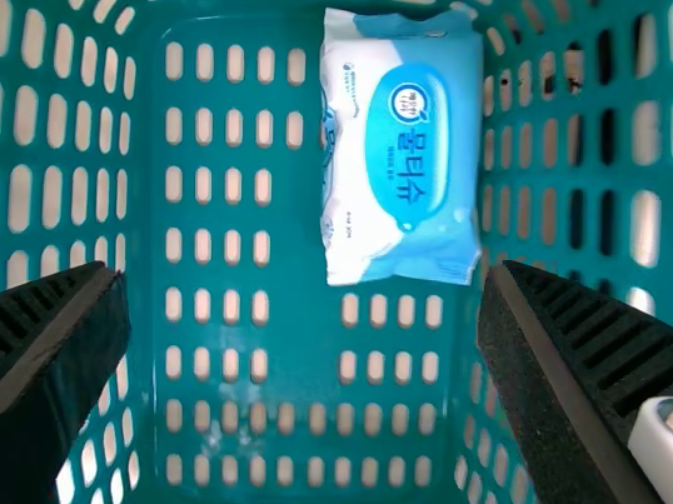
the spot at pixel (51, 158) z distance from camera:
20.3 centimeters
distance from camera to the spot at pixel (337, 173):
25.4 centimeters
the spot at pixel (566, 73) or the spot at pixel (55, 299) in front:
the spot at pixel (55, 299)
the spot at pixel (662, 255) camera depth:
15.6 centimeters
